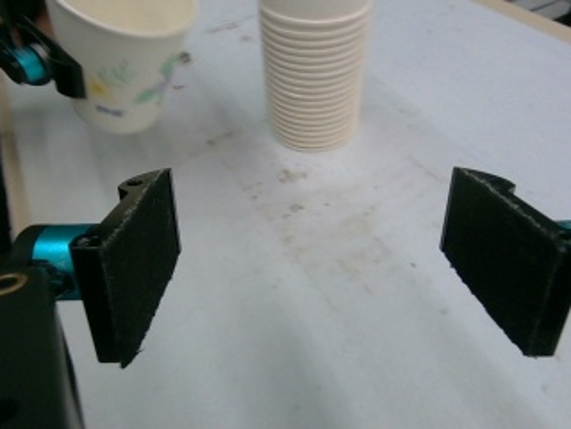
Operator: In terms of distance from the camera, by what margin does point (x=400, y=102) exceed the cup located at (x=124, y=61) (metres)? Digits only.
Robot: 0.138
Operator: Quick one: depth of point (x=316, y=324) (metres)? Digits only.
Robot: 0.211
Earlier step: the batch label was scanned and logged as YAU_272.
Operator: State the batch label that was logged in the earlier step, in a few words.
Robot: YAU_272
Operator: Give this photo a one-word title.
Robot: Cups
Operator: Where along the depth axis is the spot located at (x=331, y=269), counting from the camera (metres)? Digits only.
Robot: 0.233
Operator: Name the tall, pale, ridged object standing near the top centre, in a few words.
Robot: a stack of paper cups
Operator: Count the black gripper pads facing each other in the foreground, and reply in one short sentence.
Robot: There are two black gripper pads.
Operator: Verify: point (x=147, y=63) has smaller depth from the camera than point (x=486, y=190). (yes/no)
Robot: No.
